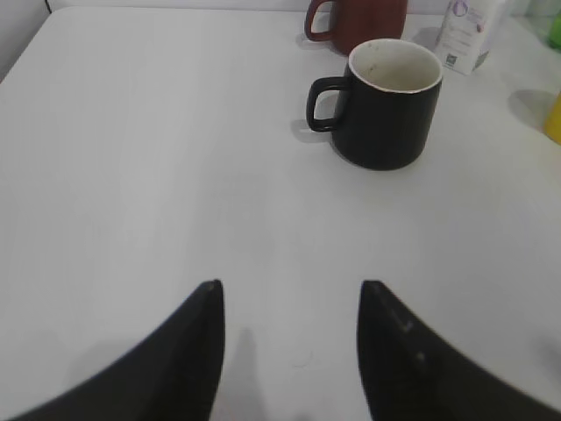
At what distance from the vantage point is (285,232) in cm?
35.1

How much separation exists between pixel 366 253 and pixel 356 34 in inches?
11.21

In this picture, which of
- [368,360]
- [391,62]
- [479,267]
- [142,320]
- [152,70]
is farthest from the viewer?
[152,70]

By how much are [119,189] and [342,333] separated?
0.222 meters

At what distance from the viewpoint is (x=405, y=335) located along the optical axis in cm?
8.9

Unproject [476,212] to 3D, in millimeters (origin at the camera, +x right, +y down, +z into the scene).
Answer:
(167, 15, 370)

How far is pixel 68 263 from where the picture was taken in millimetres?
325

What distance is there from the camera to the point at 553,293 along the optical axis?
1.055ft

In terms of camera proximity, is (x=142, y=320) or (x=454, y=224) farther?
(x=454, y=224)

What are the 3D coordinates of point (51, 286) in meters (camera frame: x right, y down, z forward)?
(-0.165, 0.065, 0.313)

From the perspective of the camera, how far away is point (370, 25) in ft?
1.617

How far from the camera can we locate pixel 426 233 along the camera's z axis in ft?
1.162

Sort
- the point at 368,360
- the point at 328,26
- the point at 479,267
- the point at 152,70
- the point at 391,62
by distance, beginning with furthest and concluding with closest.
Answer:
the point at 328,26 → the point at 152,70 → the point at 391,62 → the point at 479,267 → the point at 368,360

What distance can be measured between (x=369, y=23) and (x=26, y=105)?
0.378 meters

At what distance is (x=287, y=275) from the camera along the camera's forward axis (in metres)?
0.324

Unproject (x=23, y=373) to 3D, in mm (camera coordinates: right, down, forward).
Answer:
(-162, 112, 273)

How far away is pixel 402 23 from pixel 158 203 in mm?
355

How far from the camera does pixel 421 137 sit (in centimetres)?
38.4

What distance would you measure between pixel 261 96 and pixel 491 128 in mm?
241

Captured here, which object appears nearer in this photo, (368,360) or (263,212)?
(368,360)

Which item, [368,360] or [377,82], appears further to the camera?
[377,82]

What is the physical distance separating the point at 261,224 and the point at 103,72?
0.281m

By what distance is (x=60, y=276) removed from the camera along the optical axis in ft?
1.043
